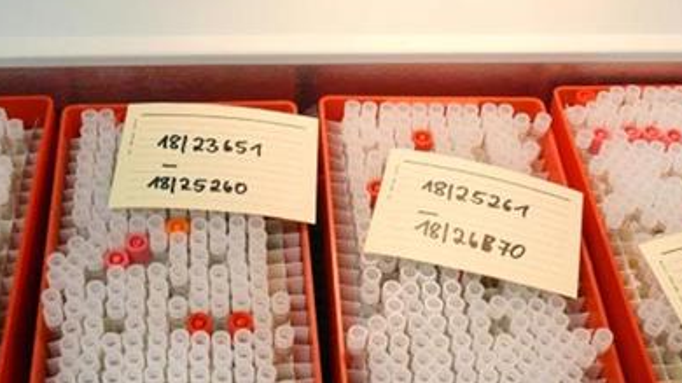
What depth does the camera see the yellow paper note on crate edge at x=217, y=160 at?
I'd say 1127mm.
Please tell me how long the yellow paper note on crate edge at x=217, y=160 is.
I'd say 144mm.
